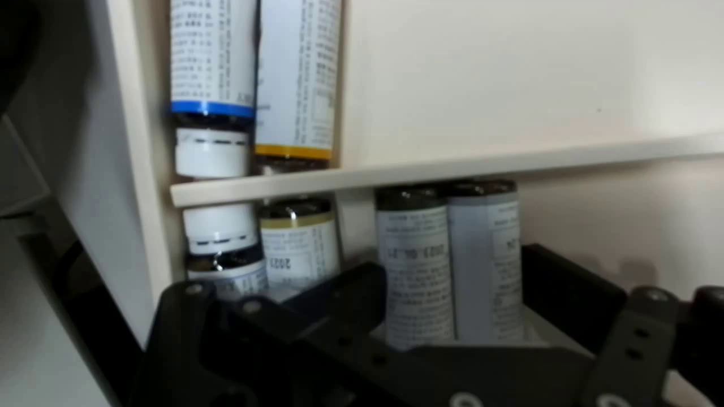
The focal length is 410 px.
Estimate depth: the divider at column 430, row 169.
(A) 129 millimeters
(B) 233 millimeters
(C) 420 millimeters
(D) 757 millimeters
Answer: A
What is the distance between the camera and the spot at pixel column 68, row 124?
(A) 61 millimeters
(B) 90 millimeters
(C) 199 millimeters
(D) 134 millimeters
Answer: D
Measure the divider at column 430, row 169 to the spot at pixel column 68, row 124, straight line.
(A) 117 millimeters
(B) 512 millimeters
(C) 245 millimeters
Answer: A
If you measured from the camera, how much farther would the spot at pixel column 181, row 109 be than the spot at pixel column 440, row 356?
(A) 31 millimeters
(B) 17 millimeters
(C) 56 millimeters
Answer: A
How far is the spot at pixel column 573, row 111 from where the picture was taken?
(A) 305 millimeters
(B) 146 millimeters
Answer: B
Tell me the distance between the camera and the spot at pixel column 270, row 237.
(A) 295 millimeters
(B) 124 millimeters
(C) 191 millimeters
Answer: B
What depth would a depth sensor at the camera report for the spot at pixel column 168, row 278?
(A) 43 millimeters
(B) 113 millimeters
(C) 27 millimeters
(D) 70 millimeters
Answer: B
